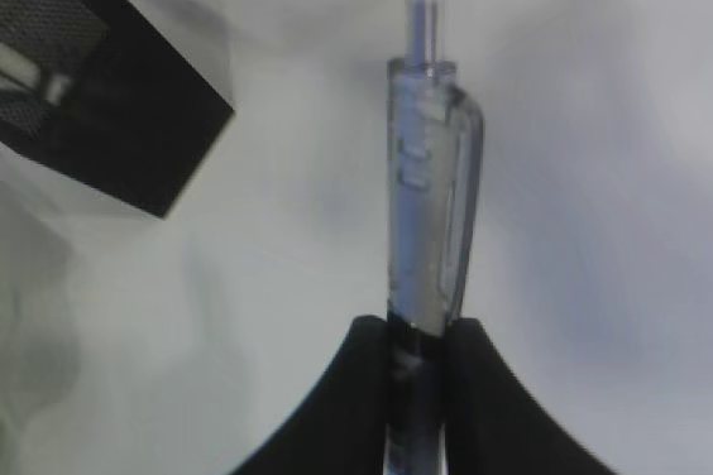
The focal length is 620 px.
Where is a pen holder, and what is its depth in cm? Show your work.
Location: (108, 108)
Edge pixels: (33, 159), (127, 2)
Apparent size = sqrt((127 - 33)^2 + (159 - 2)^2) = 183 px
True size ≈ 7.2 cm
Depth = focal length * true size / apparent size = 620 * 7.2 / 183 = 24.4 cm
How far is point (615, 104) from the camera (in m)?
0.333
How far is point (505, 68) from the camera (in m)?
0.344
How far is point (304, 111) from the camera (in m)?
0.350
